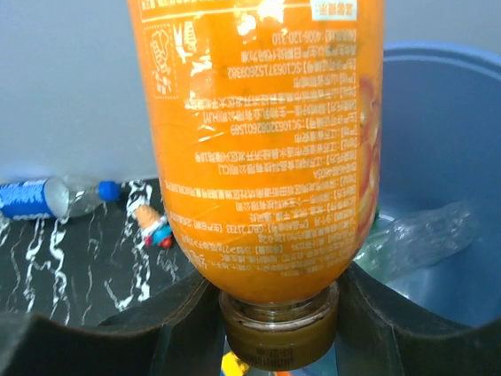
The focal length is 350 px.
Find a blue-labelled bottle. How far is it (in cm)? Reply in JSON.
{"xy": [56, 197], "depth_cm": 51.6}
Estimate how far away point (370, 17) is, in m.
0.07
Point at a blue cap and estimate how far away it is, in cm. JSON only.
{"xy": [109, 189], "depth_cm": 52.0}
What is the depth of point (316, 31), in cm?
6.9
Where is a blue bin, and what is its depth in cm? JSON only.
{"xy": [475, 133], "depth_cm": 28.6}
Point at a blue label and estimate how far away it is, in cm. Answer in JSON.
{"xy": [22, 199], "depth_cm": 50.8}
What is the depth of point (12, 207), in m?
0.51
